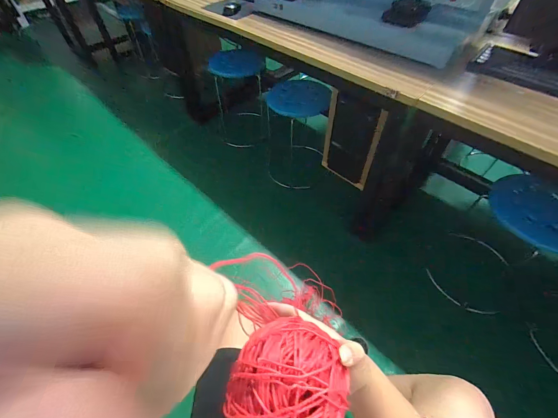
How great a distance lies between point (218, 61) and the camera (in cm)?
158.1

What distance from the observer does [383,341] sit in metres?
1.240

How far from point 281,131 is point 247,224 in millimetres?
698

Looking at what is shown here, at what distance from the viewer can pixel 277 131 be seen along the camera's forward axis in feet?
5.115

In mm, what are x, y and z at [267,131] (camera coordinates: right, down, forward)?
(-69, -467, 1620)

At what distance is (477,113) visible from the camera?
905 millimetres

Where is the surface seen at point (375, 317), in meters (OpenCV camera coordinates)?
(0.448, 0.507, 1.258)

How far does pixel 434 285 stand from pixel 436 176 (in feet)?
2.441

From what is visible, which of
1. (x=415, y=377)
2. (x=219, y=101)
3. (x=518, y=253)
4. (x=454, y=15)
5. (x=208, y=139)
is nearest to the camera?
(x=415, y=377)

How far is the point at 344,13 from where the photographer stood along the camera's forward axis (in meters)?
1.126

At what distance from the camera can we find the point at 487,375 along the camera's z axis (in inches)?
41.43

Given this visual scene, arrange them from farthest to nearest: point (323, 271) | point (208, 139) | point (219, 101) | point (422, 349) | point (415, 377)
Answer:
point (208, 139) > point (219, 101) > point (323, 271) > point (422, 349) > point (415, 377)

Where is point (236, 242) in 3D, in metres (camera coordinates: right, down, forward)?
(-0.200, 0.160, 1.288)

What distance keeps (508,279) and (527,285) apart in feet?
0.211

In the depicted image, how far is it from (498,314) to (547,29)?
1.047m

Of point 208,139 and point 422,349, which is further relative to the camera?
point 208,139

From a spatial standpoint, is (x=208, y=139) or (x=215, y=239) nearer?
(x=215, y=239)

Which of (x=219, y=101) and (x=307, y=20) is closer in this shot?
(x=307, y=20)

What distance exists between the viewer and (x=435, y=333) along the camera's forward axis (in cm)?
115.7

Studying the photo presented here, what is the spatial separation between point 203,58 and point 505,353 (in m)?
2.027

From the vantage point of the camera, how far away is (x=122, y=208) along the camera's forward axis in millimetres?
1228

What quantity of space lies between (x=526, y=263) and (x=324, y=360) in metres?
1.096

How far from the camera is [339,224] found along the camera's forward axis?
136.3 centimetres
